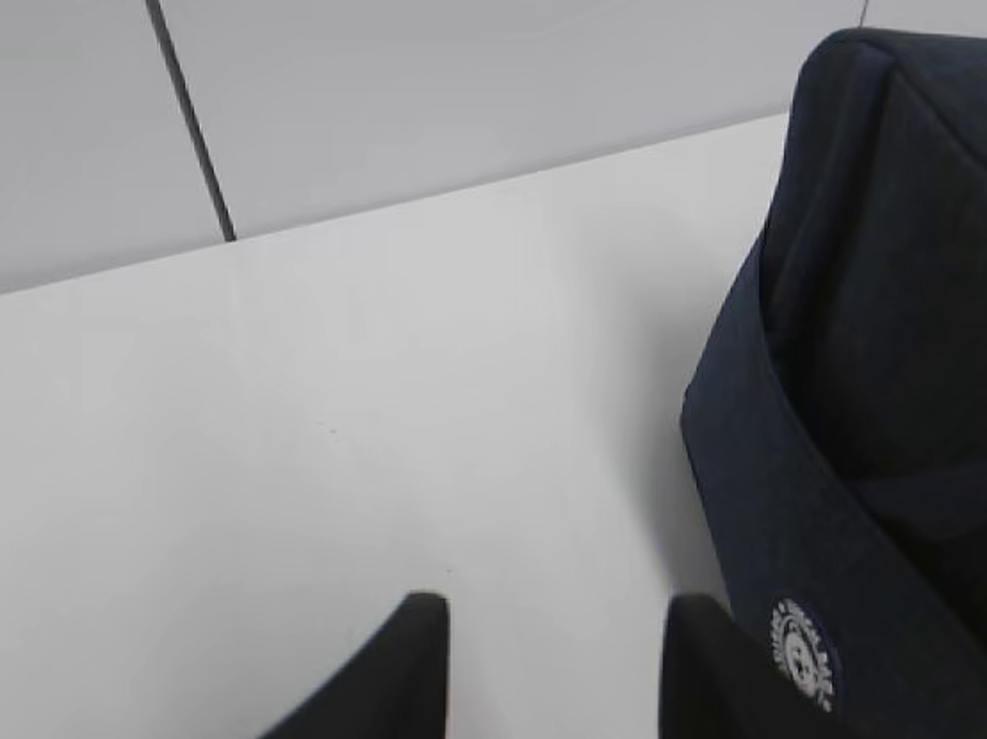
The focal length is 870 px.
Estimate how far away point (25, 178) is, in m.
0.447
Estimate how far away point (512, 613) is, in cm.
33.8
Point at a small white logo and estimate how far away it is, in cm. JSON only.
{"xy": [800, 654], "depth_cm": 25.2}
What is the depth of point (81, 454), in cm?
39.2
